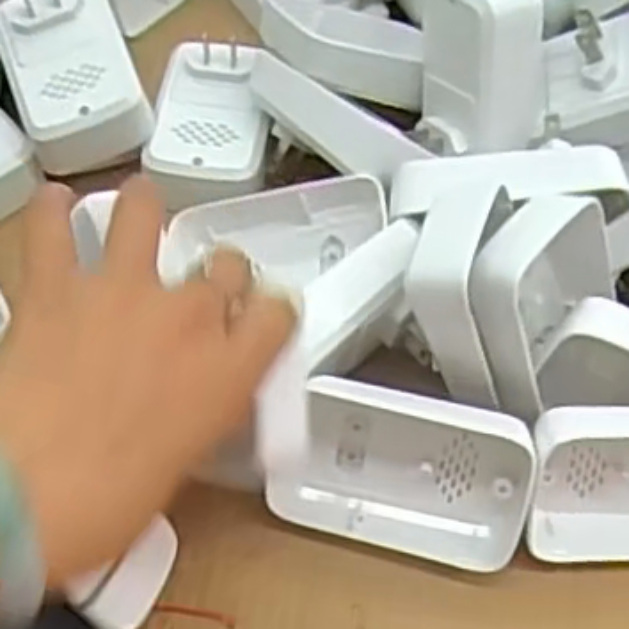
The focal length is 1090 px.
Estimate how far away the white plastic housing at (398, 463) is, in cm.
41.5
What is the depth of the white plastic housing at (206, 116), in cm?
50.8
